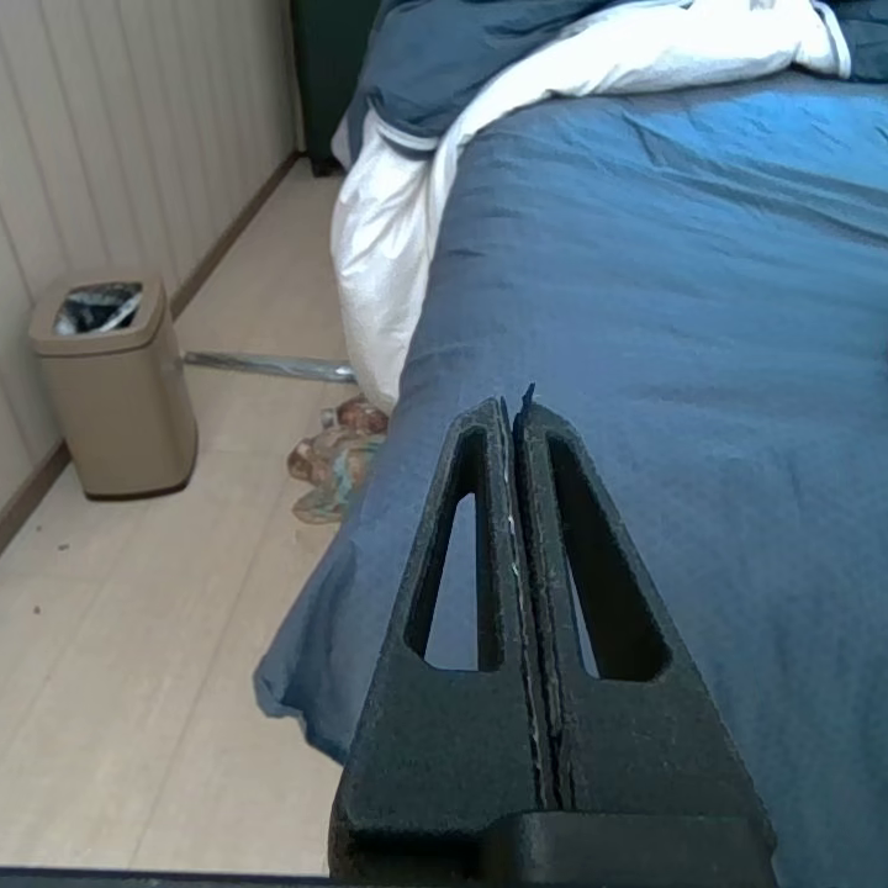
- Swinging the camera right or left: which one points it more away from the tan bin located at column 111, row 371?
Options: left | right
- right
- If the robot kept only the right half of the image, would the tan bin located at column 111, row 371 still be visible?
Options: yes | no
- no
